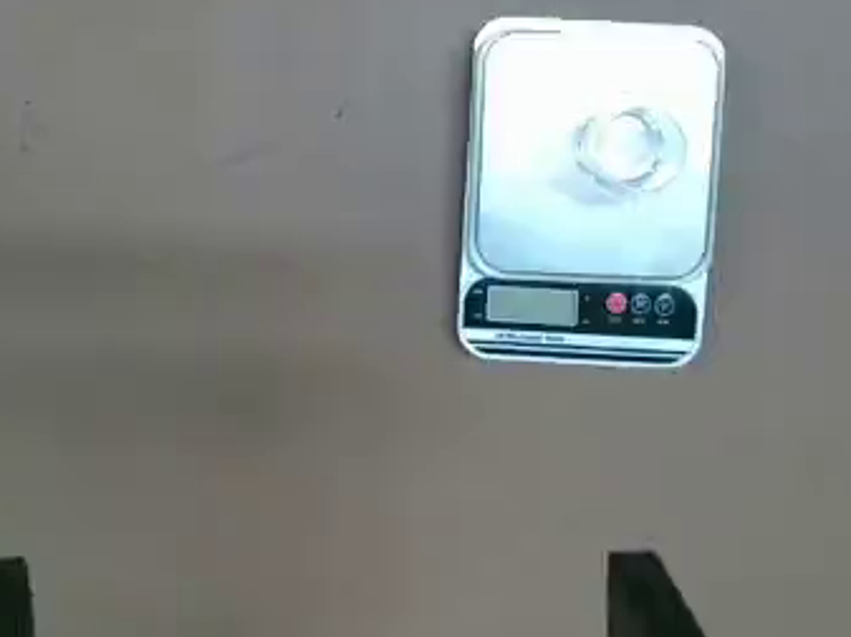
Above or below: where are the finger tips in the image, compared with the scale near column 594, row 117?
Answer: Below
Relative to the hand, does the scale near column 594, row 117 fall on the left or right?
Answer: Right
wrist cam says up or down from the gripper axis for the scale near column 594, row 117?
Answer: Up
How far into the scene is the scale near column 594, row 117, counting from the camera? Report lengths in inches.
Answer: 22.2 inches
